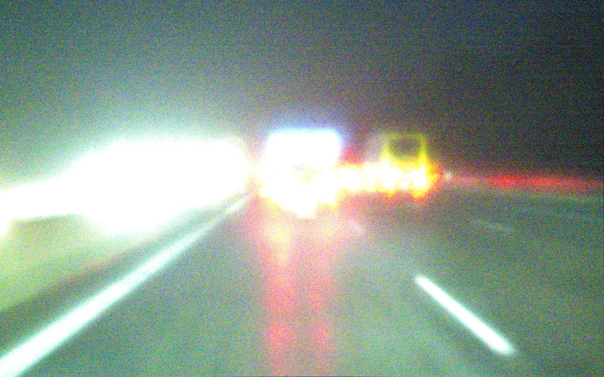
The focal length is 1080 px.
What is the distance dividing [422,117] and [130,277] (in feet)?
183

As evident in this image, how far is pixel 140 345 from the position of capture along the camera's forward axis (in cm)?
919

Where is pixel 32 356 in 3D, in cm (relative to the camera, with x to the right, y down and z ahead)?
(-218, 139, 880)

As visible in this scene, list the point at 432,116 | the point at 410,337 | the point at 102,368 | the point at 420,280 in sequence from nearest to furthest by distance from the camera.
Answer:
the point at 102,368, the point at 410,337, the point at 420,280, the point at 432,116

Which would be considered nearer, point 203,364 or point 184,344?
point 203,364

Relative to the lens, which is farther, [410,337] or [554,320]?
[554,320]

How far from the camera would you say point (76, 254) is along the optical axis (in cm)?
1565

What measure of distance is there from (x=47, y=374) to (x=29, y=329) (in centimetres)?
227

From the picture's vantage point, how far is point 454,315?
11345mm

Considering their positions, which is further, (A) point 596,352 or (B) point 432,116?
(B) point 432,116

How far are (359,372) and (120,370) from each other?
5.92 ft

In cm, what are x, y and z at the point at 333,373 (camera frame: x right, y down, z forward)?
(25, 140, 801)

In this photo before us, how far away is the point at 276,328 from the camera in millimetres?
10540

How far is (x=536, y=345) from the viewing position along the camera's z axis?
377 inches

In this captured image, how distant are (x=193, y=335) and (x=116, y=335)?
813 millimetres

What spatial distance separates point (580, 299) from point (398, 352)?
14.0 feet

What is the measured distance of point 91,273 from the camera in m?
15.9

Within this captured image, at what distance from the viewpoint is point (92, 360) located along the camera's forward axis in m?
8.62

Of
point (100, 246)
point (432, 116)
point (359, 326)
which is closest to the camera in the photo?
point (359, 326)

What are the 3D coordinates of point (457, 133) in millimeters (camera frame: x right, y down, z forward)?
(10138, -3238, 69302)

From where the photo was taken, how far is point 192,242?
22.1 m

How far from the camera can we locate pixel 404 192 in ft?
228

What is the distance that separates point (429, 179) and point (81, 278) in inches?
2208
